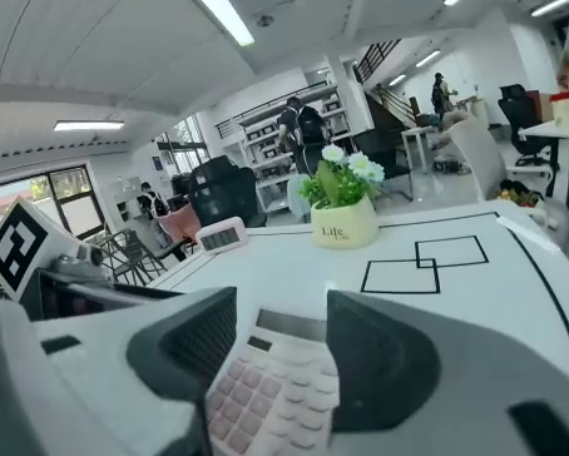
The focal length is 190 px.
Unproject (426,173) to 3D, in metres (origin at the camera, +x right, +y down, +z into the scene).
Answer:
(2.342, -0.825, 2.593)

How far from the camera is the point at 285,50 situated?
96.40 inches

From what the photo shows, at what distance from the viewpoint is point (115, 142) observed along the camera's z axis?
3214 millimetres

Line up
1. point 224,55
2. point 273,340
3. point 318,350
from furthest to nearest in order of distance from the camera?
point 224,55
point 273,340
point 318,350

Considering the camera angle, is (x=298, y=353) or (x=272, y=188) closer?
(x=298, y=353)

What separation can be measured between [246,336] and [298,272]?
5.32 inches

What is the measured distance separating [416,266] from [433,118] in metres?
3.551

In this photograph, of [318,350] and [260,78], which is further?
[260,78]

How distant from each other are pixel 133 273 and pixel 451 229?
2.668 metres

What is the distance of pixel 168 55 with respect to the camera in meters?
1.575

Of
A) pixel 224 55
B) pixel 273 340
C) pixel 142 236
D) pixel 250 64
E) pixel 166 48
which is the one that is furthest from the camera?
pixel 142 236

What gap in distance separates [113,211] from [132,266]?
233.5 centimetres

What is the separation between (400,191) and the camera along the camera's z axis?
7.573ft

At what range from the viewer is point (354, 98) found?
266.8 centimetres

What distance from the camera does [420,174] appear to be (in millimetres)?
2657

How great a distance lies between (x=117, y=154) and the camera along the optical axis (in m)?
3.253

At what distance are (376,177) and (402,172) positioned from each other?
2.068 metres

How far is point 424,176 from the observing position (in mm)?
2536

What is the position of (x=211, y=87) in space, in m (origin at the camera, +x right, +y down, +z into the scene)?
(-1.380, -2.583, 2.793)

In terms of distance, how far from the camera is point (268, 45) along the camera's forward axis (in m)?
2.186

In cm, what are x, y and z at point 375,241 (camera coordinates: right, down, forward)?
(16.0, 2.6, 31.8)

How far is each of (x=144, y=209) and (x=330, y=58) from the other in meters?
4.883

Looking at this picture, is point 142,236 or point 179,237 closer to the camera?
point 179,237
